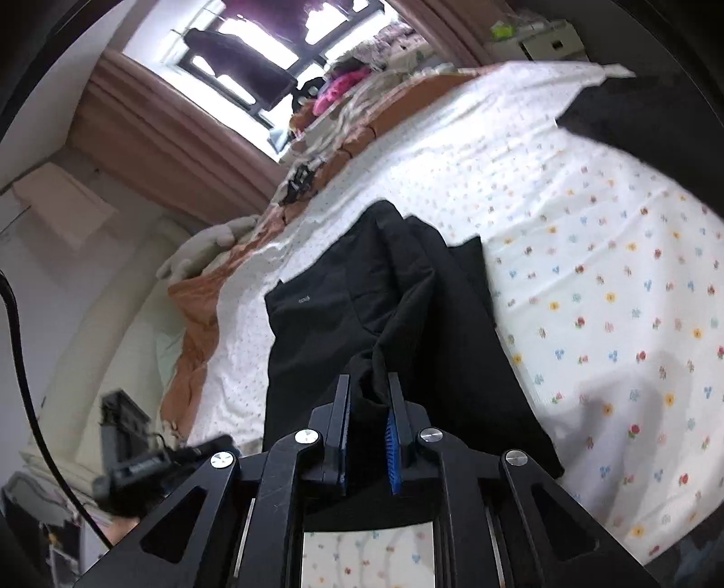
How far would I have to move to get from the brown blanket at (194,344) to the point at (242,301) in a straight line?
It's about 42.7 cm.
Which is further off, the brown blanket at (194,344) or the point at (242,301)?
The brown blanket at (194,344) is further.
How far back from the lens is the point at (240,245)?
The point at (240,245) sits about 103.3 cm away.
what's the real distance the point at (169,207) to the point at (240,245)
I'd say 106.3 cm.
